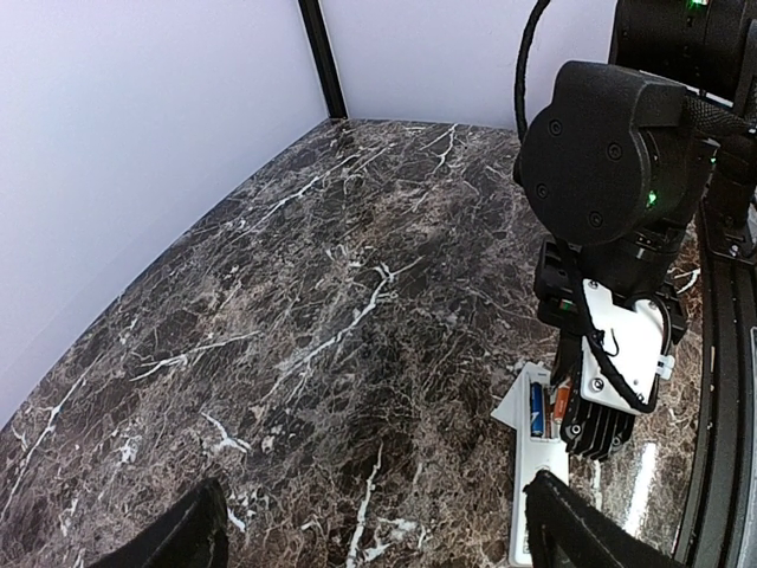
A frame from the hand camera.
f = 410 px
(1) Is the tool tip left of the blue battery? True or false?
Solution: True
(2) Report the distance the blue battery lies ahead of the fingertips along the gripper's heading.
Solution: 6.2 inches
